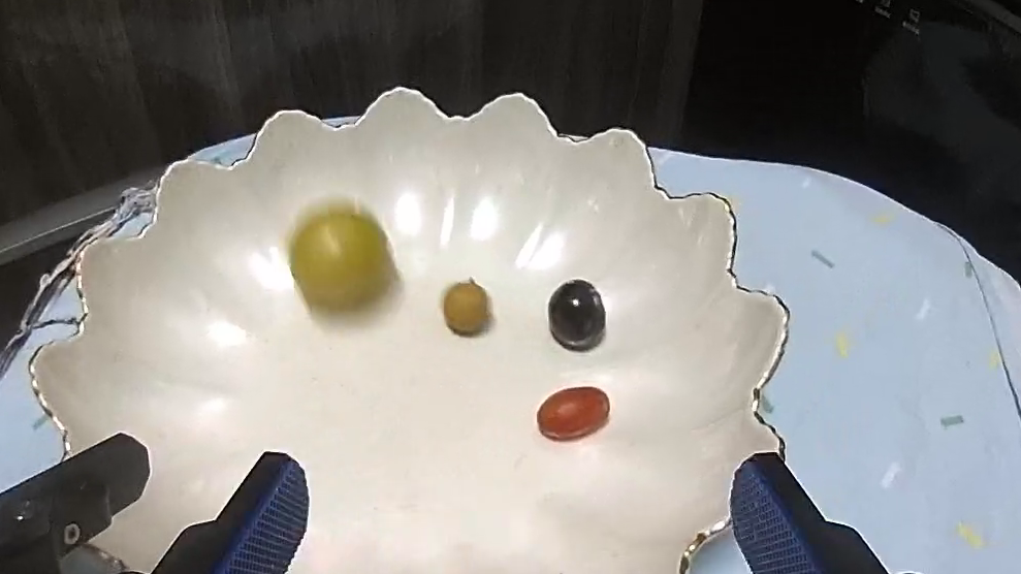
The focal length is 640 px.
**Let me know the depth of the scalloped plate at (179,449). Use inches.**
8.9

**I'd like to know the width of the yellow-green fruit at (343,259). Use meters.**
0.047

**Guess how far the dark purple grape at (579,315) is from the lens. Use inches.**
10.7

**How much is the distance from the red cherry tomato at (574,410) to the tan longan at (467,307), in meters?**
0.070

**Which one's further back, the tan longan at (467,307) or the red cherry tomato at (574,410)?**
tan longan

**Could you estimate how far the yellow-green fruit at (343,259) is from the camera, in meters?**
0.280

